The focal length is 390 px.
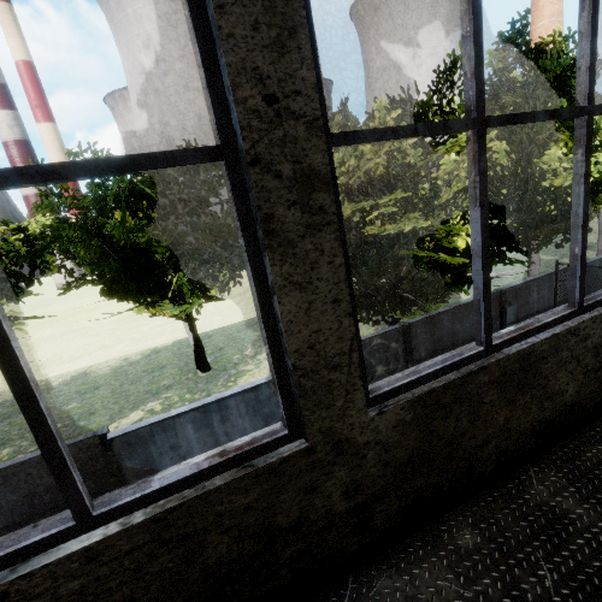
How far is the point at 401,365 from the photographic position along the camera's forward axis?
8.07m

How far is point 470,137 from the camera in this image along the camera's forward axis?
6.78 feet

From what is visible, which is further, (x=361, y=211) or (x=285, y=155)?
(x=361, y=211)

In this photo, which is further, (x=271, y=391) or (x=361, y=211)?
(x=361, y=211)

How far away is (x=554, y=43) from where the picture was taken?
14.4 metres

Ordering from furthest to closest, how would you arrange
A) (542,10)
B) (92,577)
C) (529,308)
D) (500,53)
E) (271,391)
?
(542,10)
(500,53)
(529,308)
(271,391)
(92,577)

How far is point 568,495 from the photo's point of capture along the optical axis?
2.23 metres

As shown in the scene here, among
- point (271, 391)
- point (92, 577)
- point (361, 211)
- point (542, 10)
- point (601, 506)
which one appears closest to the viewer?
point (92, 577)

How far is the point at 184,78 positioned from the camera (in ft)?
208

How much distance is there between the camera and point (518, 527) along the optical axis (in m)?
2.09

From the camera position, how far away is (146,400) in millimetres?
16093

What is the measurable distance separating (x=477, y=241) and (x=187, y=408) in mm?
5315

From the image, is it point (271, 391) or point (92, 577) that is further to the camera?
point (271, 391)

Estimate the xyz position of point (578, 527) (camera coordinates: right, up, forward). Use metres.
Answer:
(1.59, -1.30, 2.01)

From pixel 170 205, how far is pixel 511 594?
16.6 m

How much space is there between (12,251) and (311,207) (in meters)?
11.6

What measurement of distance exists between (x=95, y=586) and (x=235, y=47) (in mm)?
2109

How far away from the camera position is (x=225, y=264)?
1585cm

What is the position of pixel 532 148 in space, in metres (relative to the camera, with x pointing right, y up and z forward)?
(4.50, 2.93, 7.48)

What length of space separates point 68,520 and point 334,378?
4.05ft

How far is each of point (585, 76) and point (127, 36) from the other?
257 feet

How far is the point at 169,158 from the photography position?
58.0 inches

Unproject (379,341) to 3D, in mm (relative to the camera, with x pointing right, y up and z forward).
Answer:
(1623, -841, 7747)
